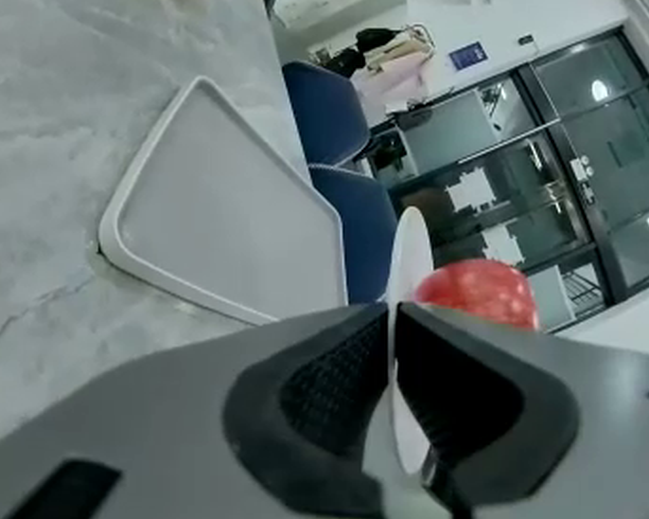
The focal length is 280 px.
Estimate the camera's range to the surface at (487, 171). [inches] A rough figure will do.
roughly 126 in
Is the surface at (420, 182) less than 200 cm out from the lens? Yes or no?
no
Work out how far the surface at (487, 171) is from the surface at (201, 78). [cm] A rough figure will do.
roughly 377 cm
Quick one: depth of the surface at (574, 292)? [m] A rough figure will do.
roughly 3.08 m
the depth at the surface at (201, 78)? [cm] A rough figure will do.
roughly 33 cm
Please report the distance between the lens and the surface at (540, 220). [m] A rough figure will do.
roughly 3.05 m
